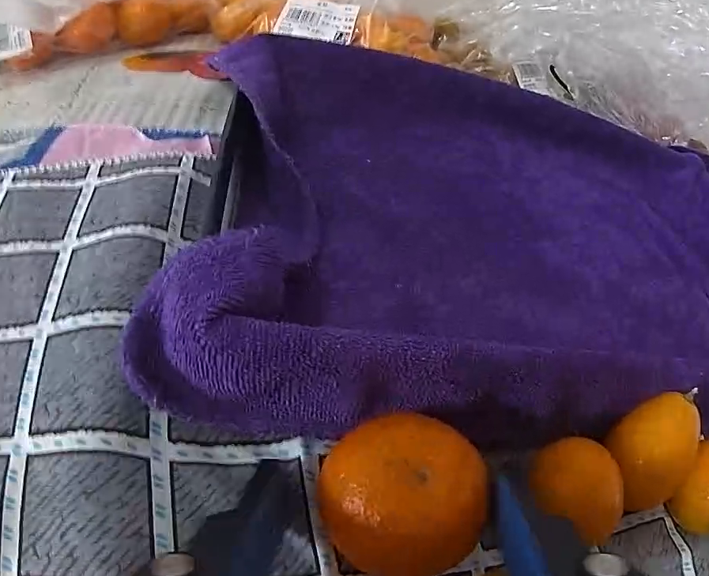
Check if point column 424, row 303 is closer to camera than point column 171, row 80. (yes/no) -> Yes
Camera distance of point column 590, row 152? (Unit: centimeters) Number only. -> 29.2
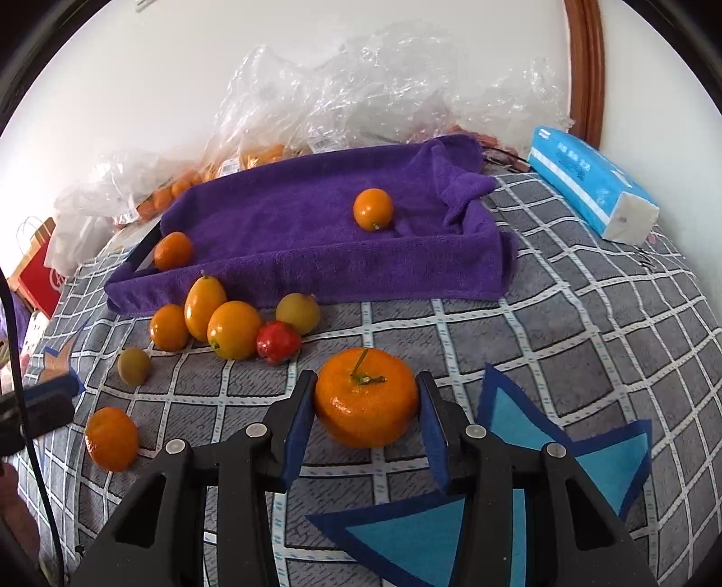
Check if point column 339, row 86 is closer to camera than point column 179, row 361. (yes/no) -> No
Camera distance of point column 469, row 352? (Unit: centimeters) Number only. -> 13.7
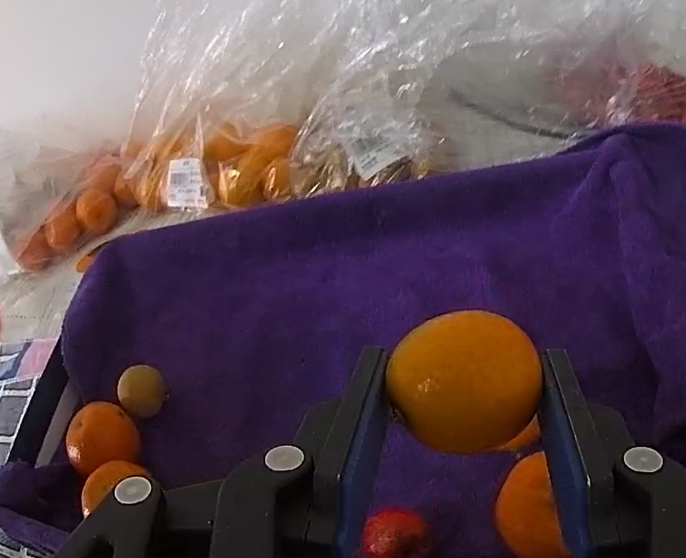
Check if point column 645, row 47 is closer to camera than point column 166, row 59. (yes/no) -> Yes
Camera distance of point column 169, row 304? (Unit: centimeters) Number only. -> 31.3
